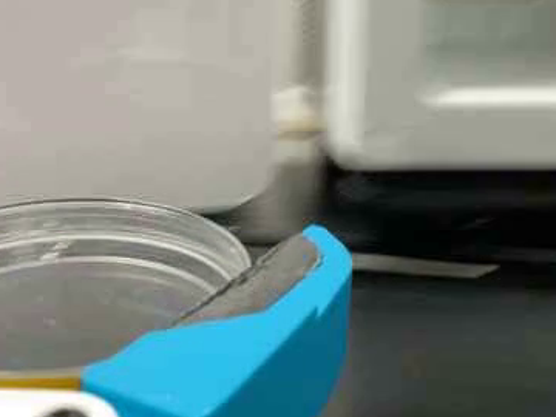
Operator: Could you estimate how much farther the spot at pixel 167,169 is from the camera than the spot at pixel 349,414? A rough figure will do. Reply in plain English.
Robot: 0.13 m.
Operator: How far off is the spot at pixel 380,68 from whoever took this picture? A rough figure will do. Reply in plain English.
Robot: About 0.32 m from the camera.
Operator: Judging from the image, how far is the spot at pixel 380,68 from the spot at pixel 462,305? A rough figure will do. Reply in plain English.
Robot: It's about 0.11 m.
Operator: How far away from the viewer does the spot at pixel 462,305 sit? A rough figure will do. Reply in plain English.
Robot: Roughly 0.30 m from the viewpoint.
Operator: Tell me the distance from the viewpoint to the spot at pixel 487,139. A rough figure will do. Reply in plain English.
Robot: The depth is 0.33 m.
